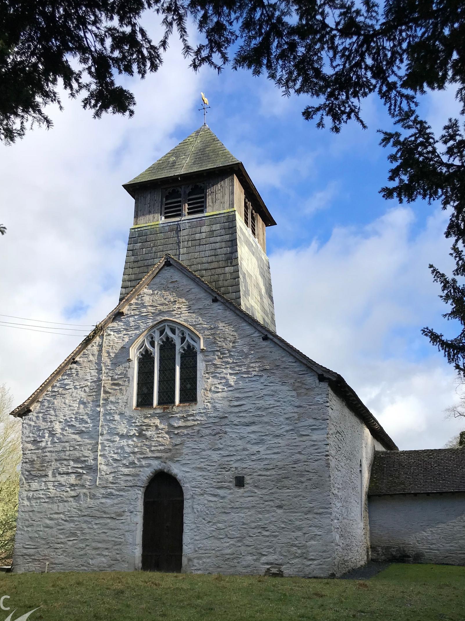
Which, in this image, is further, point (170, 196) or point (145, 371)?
point (170, 196)

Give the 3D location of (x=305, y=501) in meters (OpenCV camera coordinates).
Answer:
(1.84, 4.85, 13.96)

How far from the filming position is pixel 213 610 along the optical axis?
8587 millimetres

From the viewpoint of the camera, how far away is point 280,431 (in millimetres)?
14748

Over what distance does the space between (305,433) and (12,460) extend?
15.9 meters

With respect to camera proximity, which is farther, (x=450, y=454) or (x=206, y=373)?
(x=450, y=454)

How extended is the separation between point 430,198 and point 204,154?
59.0 ft

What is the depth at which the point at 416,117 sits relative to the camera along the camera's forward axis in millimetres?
5969

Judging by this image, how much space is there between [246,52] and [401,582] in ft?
40.2

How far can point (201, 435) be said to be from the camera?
50.7 ft

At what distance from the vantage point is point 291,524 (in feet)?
45.7

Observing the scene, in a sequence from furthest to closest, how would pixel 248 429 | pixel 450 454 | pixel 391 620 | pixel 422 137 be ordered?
1. pixel 450 454
2. pixel 248 429
3. pixel 391 620
4. pixel 422 137

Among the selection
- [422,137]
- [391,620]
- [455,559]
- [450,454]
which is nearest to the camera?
[422,137]

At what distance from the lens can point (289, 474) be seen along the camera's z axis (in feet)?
46.9

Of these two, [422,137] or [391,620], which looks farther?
[391,620]

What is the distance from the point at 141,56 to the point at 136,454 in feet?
39.2

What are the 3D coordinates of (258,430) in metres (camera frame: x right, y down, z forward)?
(0.70, 3.24, 14.94)

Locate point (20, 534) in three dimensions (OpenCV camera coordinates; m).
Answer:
(-6.22, 6.57, 16.12)

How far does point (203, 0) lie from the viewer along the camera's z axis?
5.88 meters

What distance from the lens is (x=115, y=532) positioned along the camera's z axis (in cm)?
1530

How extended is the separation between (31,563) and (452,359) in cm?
1343

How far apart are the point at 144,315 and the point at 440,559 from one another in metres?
12.6

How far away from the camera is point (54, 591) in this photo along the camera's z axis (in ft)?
33.0
